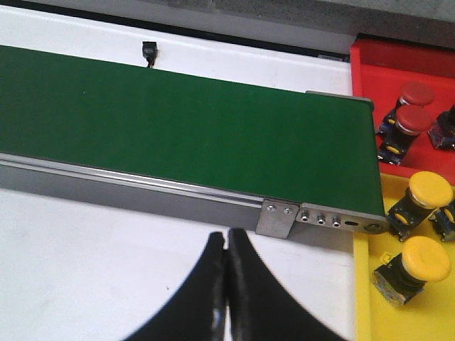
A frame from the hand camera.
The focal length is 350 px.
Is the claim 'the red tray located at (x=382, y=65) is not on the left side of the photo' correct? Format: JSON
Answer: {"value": "yes"}
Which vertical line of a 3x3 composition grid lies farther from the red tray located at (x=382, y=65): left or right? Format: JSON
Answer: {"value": "left"}
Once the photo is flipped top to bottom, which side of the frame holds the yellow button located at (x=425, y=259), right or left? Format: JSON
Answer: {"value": "right"}
